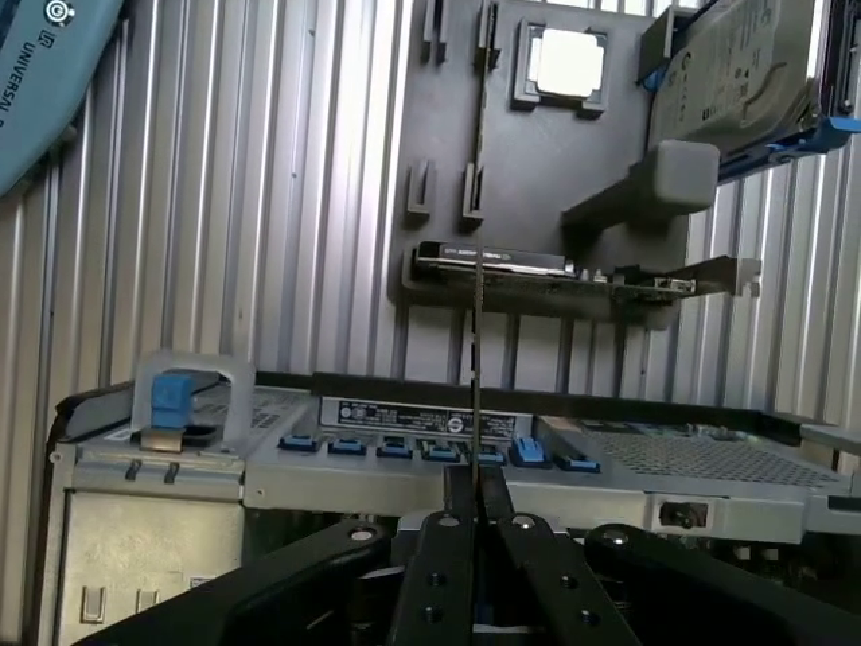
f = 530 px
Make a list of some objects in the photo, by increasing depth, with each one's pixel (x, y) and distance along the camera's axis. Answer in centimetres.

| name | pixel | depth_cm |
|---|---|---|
| gray plastic holder | [241, 374] | 23.2 |
| silver hard drive | [744, 74] | 26.9 |
| gray plastic holder | [655, 53] | 34.3 |

